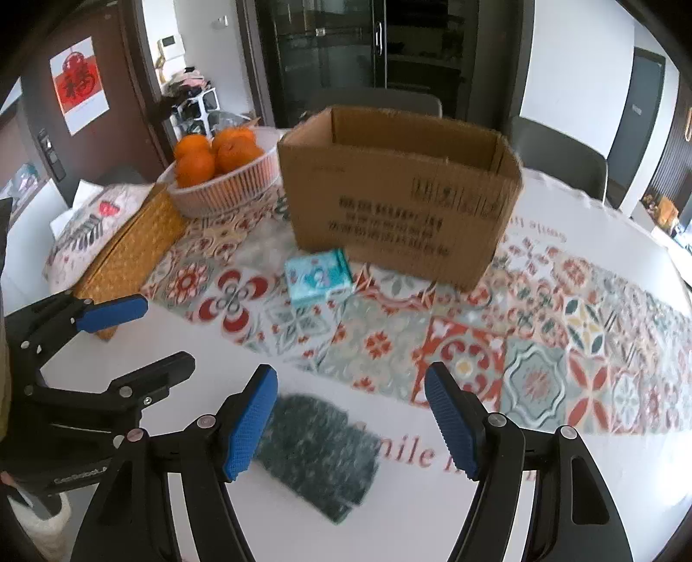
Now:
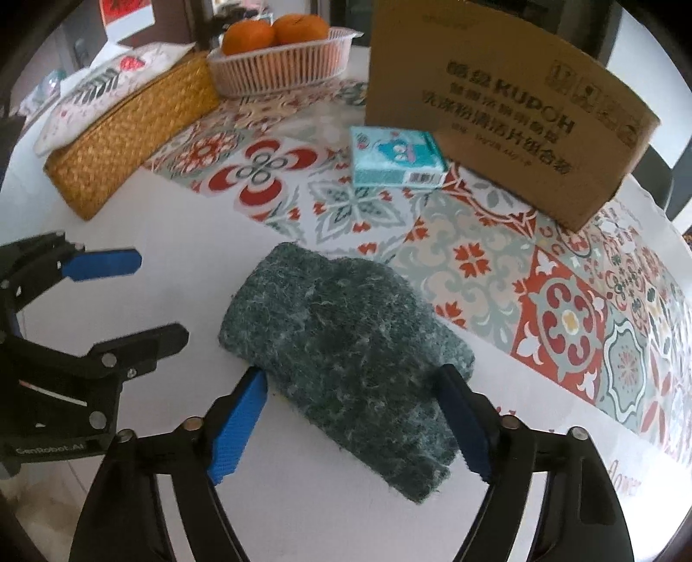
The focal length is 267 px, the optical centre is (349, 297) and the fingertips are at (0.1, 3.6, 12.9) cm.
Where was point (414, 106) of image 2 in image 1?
[326, 232]
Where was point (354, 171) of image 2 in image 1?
[291, 301]
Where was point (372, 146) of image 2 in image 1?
[300, 279]
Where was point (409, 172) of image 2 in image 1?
[327, 292]
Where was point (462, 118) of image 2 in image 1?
[360, 236]
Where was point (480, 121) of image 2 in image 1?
[373, 235]
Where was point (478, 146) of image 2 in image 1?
[377, 252]
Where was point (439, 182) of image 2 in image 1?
[352, 290]
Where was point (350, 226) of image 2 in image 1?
[296, 340]
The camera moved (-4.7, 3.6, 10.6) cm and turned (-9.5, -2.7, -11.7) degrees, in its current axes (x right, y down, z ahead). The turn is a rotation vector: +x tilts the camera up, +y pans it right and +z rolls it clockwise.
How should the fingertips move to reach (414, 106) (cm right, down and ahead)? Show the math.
Same point in image 1: (326, 232)
Lens distortion: too large to triangulate
Depth by eye ≈ 17.8 cm
Right of the camera ≈ 5.4 cm
Down from the camera ≈ -16.1 cm
Offset = (right, down, depth) − fingertips = (5.4, -16.1, 17.8) − (0.1, 3.6, 12.9) = (5.3, -19.7, 4.9) cm
Between the fingers? no
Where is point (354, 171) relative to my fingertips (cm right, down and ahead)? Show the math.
Same point in image 1: (291, 301)
Lens distortion: too large to triangulate
Depth by eye ≈ 17.4 cm
Right of the camera ≈ 0.3 cm
Down from the camera ≈ -8.9 cm
Offset = (right, down, depth) − fingertips = (0.3, -8.9, 17.4) − (0.1, 3.6, 12.9) = (0.2, -12.5, 4.5) cm
Between the fingers? no
